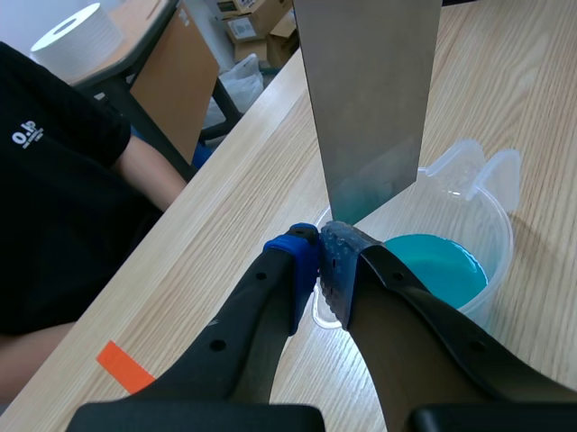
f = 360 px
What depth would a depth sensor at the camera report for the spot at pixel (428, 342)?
about 6.2cm
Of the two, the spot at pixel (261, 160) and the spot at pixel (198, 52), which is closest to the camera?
the spot at pixel (261, 160)
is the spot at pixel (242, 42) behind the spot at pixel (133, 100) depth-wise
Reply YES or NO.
YES
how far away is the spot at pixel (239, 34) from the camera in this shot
about 190.8cm
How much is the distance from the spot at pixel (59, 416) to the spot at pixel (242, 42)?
about 208.4cm
